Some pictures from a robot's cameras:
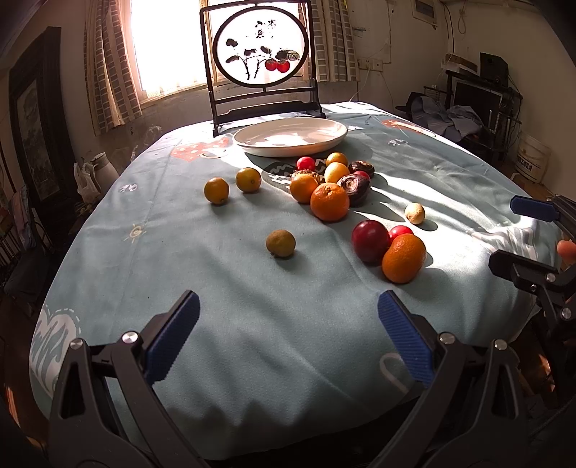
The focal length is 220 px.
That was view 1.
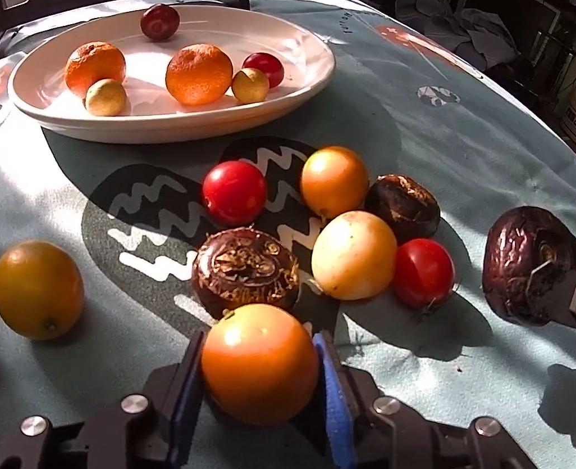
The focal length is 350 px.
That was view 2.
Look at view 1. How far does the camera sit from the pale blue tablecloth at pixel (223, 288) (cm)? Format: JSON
{"value_cm": 19}
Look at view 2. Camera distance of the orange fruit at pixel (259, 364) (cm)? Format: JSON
{"value_cm": 9}
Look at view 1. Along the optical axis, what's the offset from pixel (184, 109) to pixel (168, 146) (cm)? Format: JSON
{"value_cm": -51}
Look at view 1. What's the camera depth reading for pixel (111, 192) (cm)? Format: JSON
{"value_cm": 37}
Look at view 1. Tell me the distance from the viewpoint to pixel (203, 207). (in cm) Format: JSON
{"value_cm": 31}
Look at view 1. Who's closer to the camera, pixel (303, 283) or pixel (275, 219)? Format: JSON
{"value": "pixel (303, 283)"}
